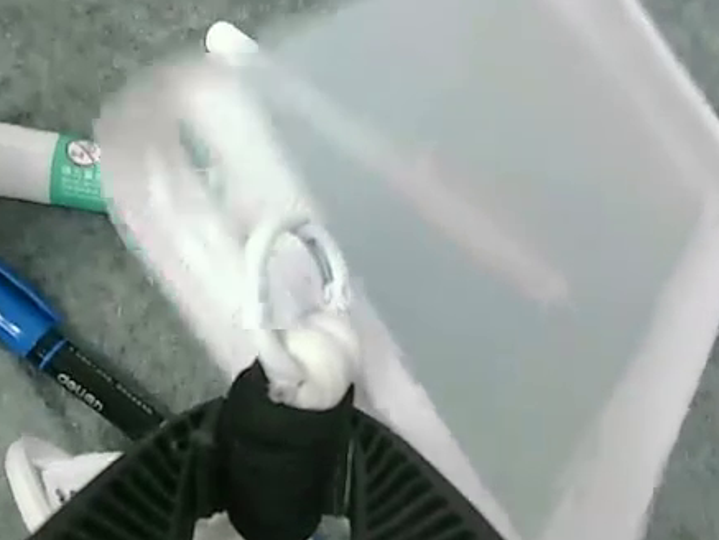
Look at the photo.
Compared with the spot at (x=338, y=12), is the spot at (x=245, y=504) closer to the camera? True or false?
True
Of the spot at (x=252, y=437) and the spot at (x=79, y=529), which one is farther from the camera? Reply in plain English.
Comparing the spot at (x=252, y=437) and the spot at (x=79, y=529), the more distant object is the spot at (x=252, y=437).
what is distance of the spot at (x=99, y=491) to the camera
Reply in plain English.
The camera depth at the spot at (x=99, y=491) is 9.4 cm.
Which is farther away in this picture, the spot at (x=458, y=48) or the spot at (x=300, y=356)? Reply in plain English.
Seen from the camera, of the spot at (x=458, y=48) and the spot at (x=300, y=356) the further one is the spot at (x=458, y=48).
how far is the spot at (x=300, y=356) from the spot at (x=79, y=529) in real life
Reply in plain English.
The distance separating the spot at (x=79, y=529) and the spot at (x=300, y=356) is roughly 3.7 cm.
